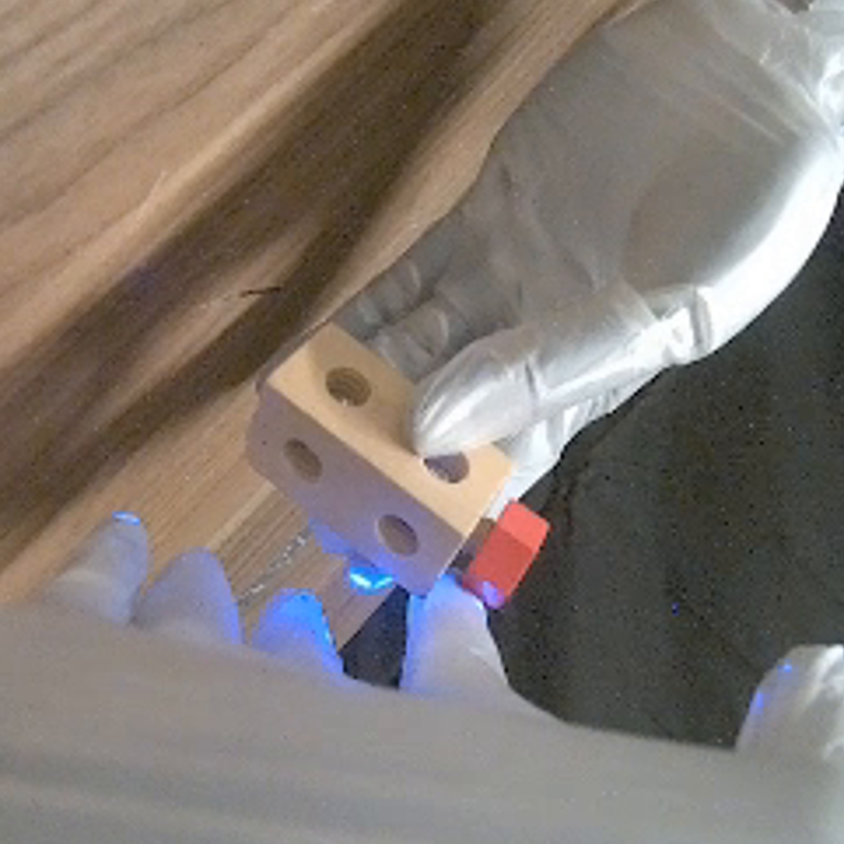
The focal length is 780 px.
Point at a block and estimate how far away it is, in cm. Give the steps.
Location: (404, 502)
Opposite edges: (269, 378), (468, 534)
Apparent size = √((468 - 269)² + (534 - 378)²) = 253 px
Physical size ≈ 6.6 cm
Depth = focal length × physical size / apparent size = 780 × 6.6 / 253 = 20.3 cm
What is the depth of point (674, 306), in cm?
21.2
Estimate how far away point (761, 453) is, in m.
0.756
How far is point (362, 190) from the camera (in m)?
0.288
